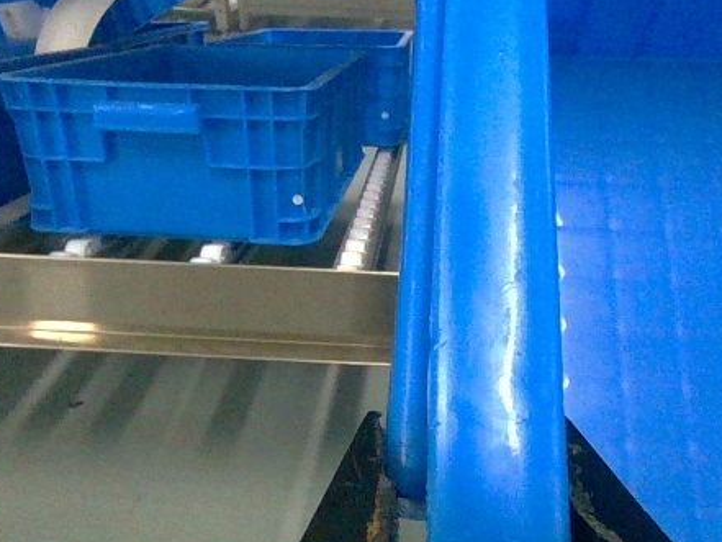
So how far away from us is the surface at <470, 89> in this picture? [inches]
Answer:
3.7
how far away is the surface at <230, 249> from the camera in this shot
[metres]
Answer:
0.694
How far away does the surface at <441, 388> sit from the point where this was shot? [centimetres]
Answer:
7.7
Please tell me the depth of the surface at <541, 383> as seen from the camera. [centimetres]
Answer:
7.6
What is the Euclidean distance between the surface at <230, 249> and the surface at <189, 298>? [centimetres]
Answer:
10.1
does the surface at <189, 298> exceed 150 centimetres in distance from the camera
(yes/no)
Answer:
No
